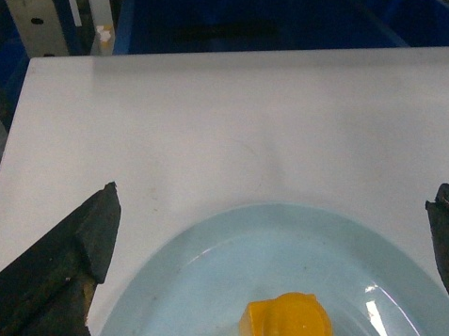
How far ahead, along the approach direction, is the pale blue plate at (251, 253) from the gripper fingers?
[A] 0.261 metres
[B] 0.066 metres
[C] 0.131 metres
[B] 0.066 metres
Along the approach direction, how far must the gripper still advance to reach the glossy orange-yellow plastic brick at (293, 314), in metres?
0.010 metres
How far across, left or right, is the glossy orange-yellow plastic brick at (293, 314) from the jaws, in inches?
right by 0.5 inches
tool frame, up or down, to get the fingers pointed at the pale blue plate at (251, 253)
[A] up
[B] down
[B] down
